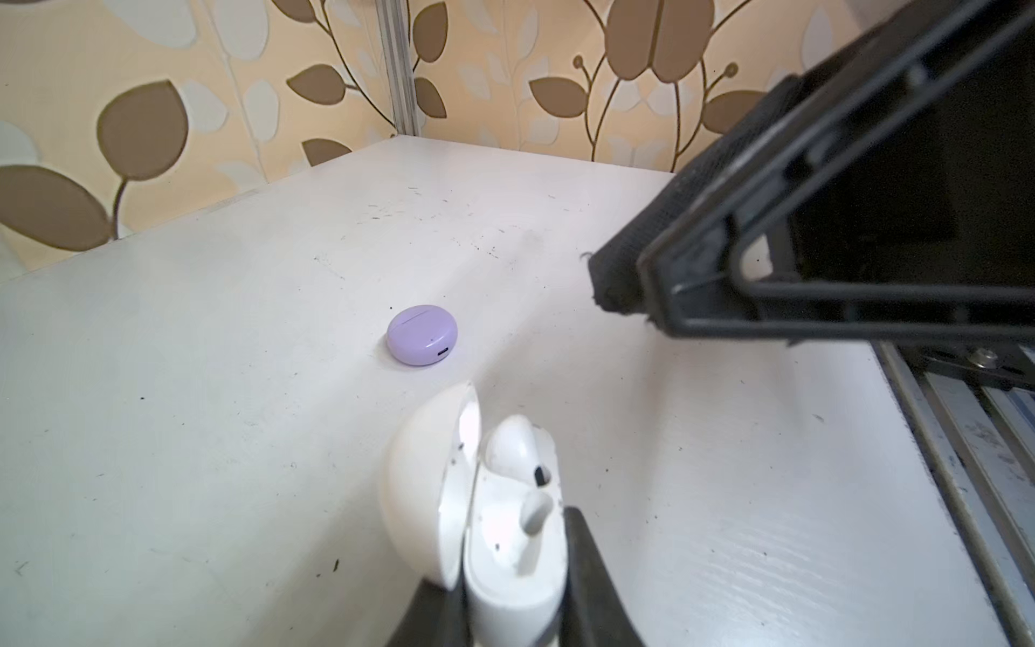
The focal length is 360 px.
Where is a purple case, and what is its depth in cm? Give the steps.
Location: (422, 329)
Endpoints: (386, 335), (457, 335)
Size in the image = 457 − 386 = 71 px
Physical size ≈ 4.8 cm
Depth = focal length × physical size ÷ size in the image = 360 × 4.8 ÷ 71 = 24.3 cm
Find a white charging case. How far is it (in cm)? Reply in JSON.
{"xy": [469, 515], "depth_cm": 7.2}
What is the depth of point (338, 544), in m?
0.168
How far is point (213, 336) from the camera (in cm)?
27.3
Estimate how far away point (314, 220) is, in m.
0.425
